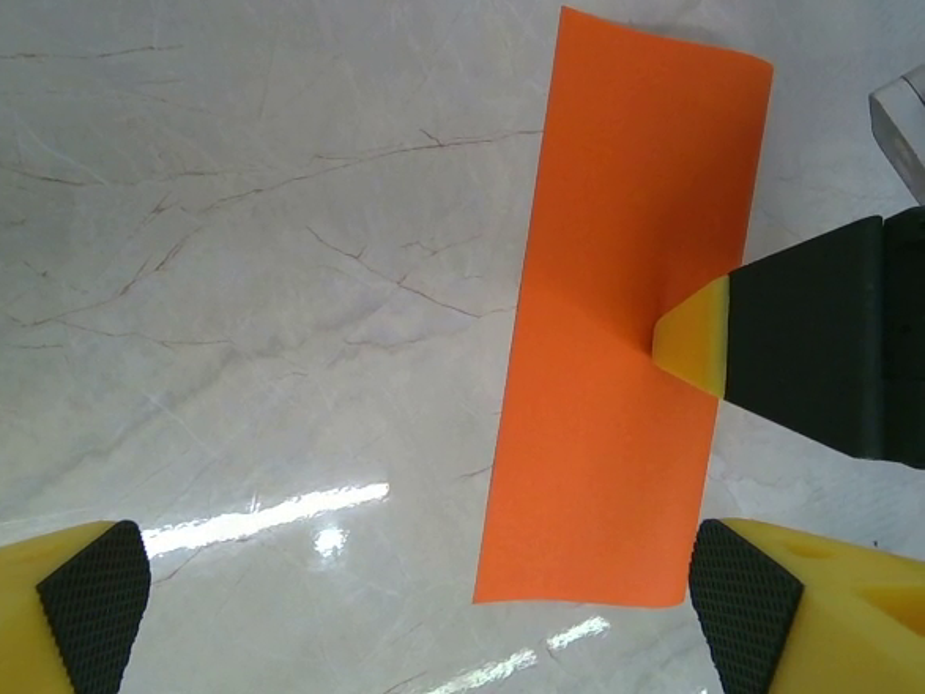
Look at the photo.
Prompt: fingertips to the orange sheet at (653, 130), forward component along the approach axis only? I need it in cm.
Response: 15.7 centimetres

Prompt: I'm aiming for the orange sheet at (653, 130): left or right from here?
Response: right

